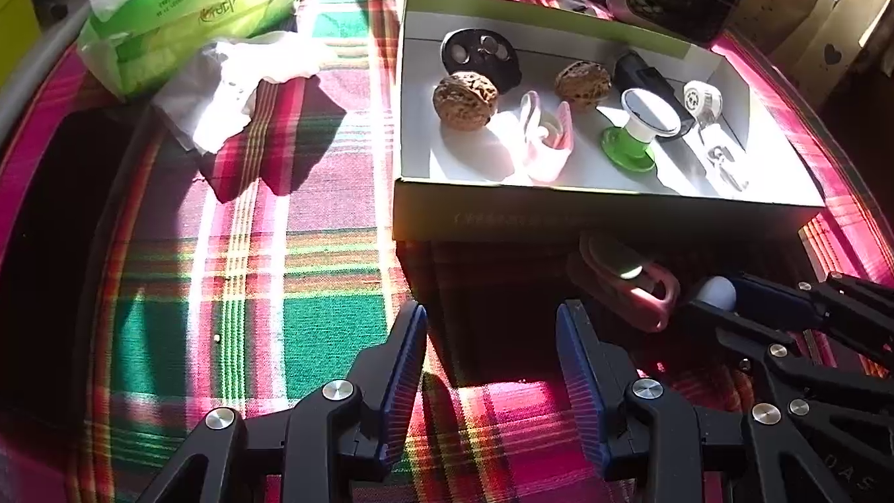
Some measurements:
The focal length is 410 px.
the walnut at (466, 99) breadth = 0.029 m
